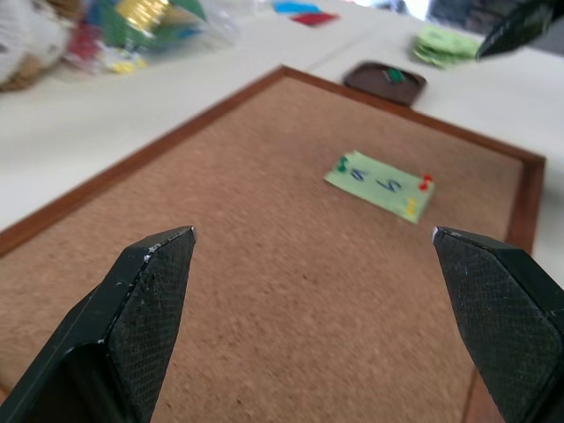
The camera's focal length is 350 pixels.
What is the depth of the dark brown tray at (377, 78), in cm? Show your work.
Real size ≈ 8.5 cm
Edges: (351, 70), (420, 93)
Size in pixels = √((420 − 351)² + (93 − 70)²) = 73 px
Depth = focal length × real size ÷ size in pixels = 350 × 8.5 ÷ 73 = 40.8 cm
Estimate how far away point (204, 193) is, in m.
0.27
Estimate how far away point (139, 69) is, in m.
0.41
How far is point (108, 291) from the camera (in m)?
0.07
